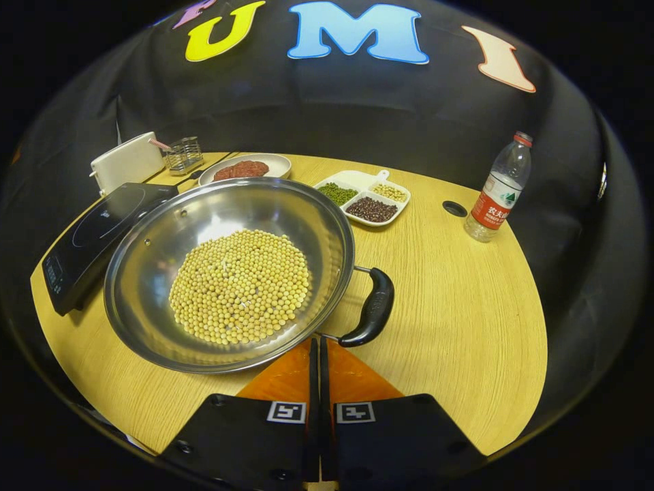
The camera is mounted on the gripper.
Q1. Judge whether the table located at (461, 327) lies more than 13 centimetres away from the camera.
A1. Yes

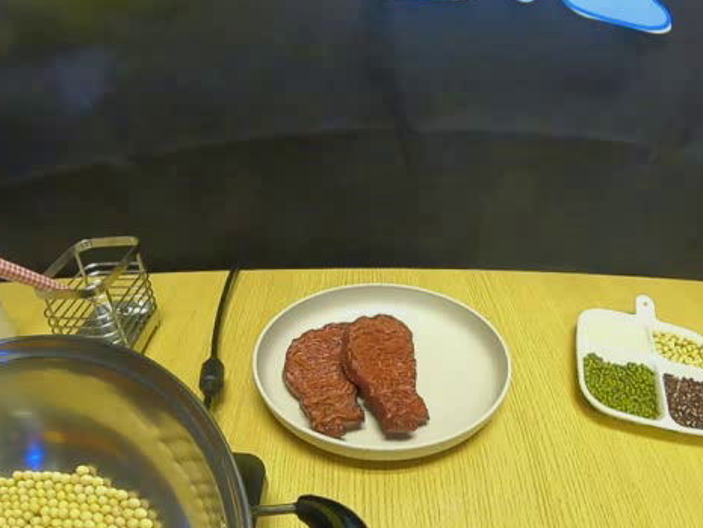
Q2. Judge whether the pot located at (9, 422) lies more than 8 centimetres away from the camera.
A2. Yes

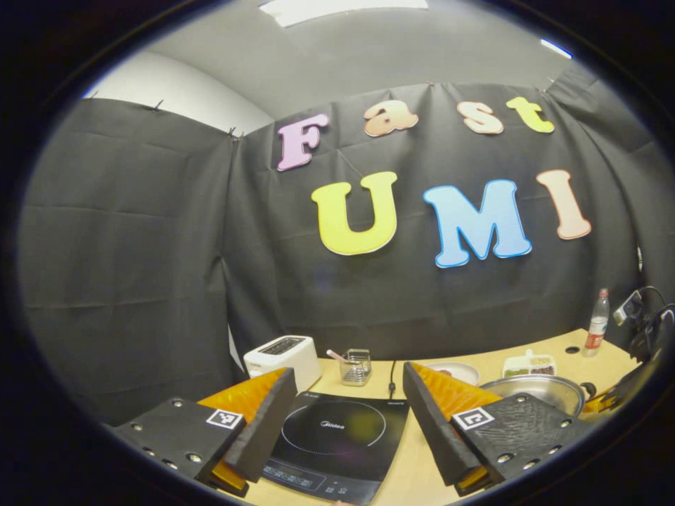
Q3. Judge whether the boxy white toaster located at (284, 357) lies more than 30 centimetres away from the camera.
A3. Yes

